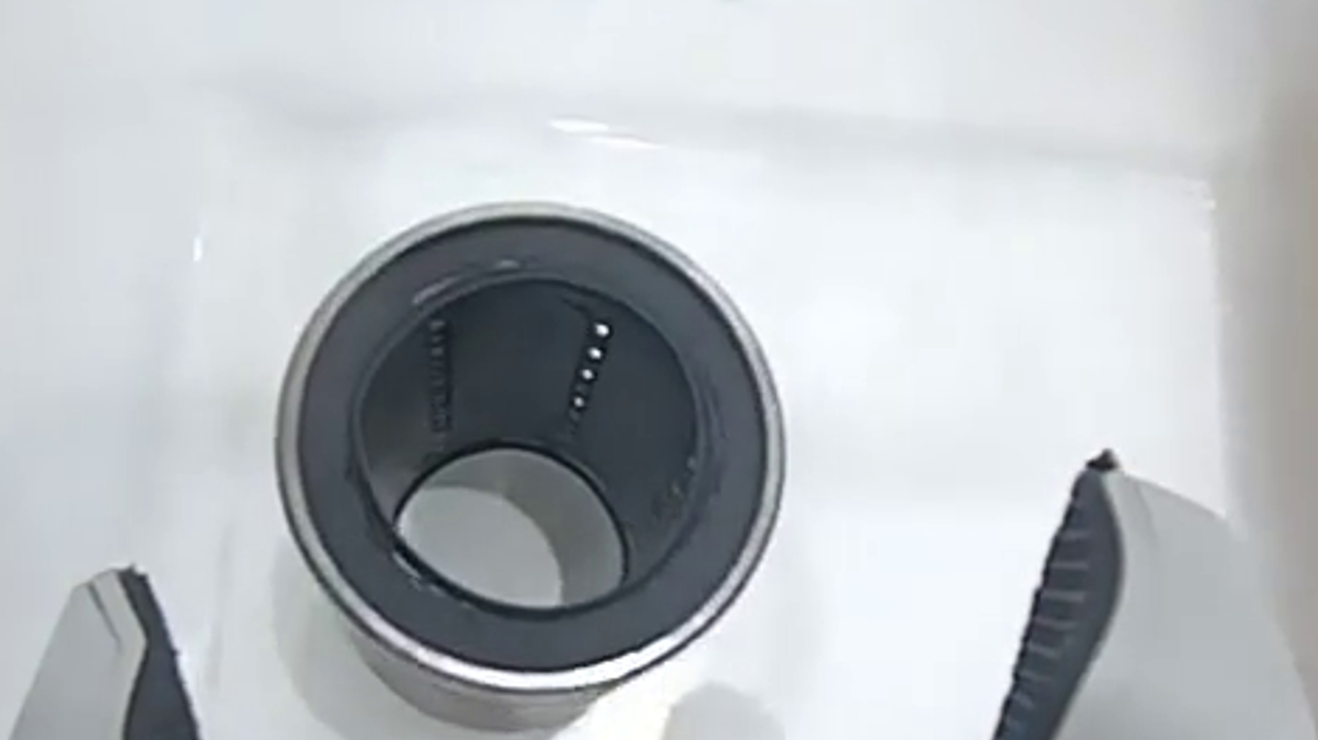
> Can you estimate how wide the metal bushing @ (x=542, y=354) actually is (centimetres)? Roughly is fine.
5 cm
